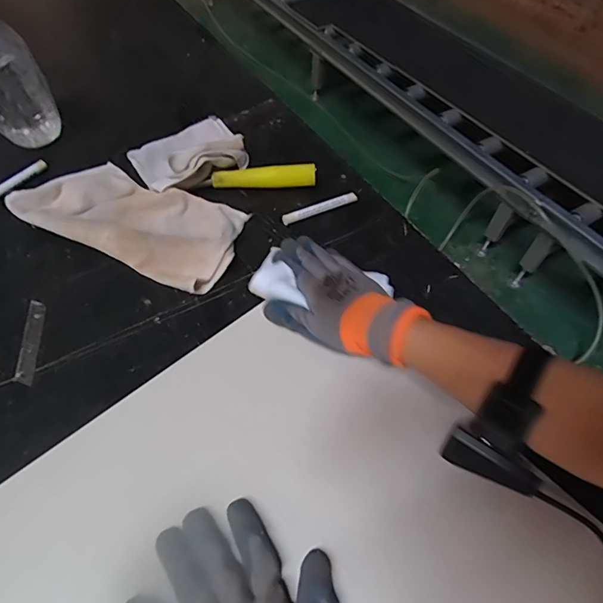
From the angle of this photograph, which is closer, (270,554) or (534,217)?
(270,554)

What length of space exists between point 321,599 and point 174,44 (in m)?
0.94

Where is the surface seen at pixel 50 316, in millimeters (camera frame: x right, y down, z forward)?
(-277, 16, 470)

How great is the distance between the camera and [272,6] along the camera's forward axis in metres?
2.15

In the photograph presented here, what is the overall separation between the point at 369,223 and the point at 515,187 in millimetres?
1056

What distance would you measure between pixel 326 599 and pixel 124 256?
15.88 inches

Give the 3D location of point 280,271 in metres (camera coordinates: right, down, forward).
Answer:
(-0.022, -0.031, 0.444)

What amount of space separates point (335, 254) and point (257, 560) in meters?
0.32

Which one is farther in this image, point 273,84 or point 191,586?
point 273,84

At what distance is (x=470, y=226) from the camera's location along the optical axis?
1.65 m

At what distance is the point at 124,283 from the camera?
50.0 cm

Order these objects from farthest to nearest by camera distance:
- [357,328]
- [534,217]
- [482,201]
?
[482,201] > [534,217] > [357,328]

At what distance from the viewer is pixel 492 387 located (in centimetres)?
32.8

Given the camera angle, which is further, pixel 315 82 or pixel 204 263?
pixel 315 82

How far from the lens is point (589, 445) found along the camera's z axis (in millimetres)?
284

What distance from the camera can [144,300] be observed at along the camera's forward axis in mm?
488

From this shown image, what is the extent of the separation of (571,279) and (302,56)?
1.57 m

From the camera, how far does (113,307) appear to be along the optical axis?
48.3 cm

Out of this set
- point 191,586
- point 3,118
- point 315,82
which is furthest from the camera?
point 315,82

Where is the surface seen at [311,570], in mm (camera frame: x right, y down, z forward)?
(7, 200, 322)

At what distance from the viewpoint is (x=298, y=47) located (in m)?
2.06

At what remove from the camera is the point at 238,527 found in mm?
329

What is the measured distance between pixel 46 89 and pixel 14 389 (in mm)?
448
